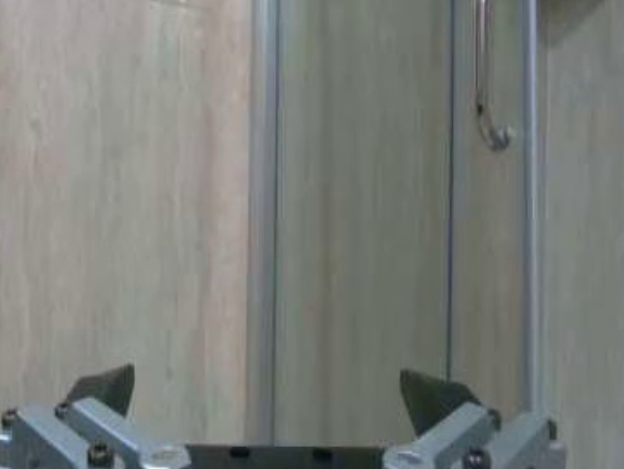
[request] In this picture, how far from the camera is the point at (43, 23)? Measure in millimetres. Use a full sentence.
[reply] The picture puts the point at (43, 23) at a depth of 731 millimeters.
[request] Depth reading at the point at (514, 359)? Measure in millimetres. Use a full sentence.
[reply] Seen from the camera, the point at (514, 359) lies at a depth of 624 millimeters.
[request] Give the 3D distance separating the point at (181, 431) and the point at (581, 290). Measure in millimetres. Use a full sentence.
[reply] A string stretched from the point at (181, 431) to the point at (581, 290) would measure 965 millimeters.
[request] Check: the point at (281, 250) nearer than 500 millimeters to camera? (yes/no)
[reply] no
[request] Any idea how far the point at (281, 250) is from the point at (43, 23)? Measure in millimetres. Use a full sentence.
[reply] The vector from the point at (281, 250) to the point at (43, 23) has a length of 444 millimeters.
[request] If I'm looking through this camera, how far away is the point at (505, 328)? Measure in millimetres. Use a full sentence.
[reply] The camera sees the point at (505, 328) at a depth of 630 millimeters.
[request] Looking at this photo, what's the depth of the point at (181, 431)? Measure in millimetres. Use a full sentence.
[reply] Seen from the camera, the point at (181, 431) lies at a depth of 876 millimeters.
